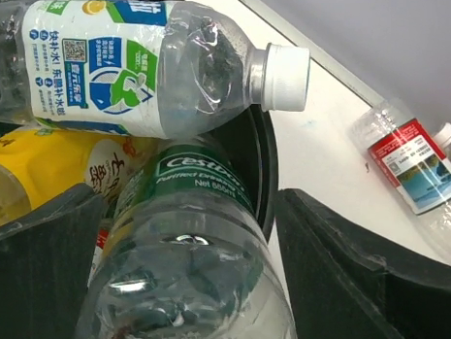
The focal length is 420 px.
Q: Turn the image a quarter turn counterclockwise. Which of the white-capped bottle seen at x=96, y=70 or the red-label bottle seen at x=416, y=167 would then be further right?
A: The red-label bottle.
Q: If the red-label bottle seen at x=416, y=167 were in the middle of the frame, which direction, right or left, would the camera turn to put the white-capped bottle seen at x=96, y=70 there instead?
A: Left.
